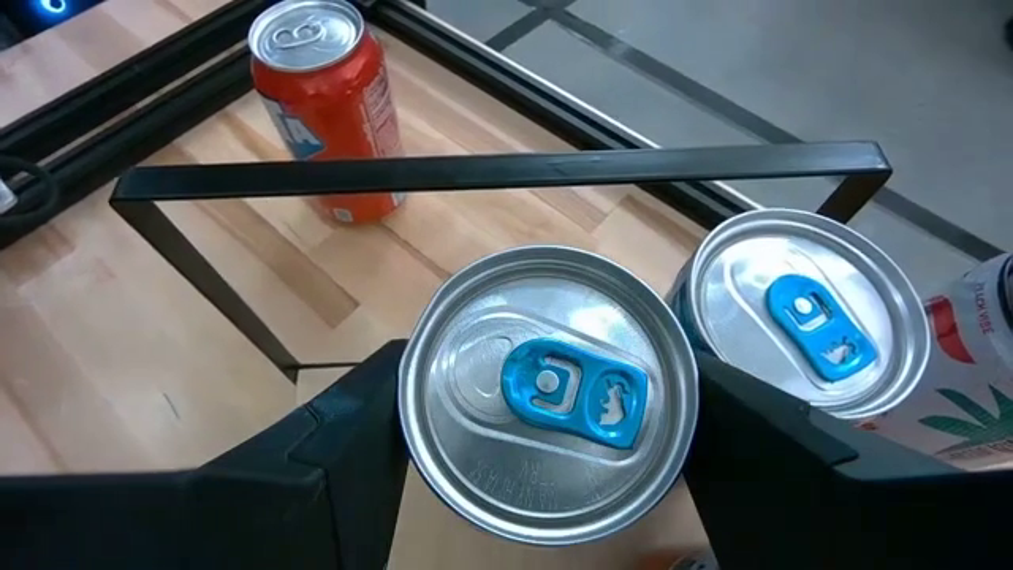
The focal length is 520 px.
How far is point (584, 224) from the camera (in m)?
0.342
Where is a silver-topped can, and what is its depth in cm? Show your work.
Pixel: (546, 388)
Endpoints: (399, 395), (697, 395)
Size in the image = 697 − 399 = 298 px
Physical size ≈ 5.0 cm
Distance = focal length × physical size ÷ size in the image = 520 × 5.0 ÷ 298 = 8.7 cm
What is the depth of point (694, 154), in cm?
13.5
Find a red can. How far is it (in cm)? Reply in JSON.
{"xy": [322, 86], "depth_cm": 24.4}
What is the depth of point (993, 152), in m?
1.475
